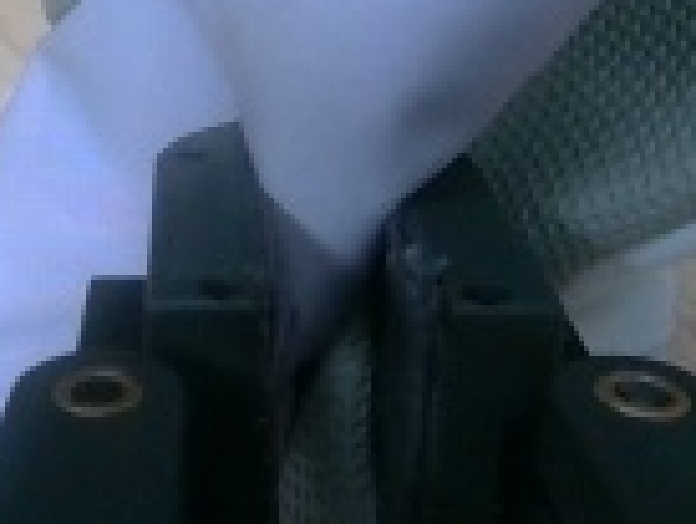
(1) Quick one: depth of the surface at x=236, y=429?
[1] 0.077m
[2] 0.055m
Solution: [1]
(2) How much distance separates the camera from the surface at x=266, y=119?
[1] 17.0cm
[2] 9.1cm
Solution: [2]
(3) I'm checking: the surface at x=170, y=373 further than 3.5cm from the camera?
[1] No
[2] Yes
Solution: [2]
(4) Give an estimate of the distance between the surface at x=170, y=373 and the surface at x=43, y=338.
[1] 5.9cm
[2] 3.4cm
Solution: [2]
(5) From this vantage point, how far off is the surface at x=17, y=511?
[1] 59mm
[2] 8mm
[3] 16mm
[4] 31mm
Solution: [1]
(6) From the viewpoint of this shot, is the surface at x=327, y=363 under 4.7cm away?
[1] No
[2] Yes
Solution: [1]
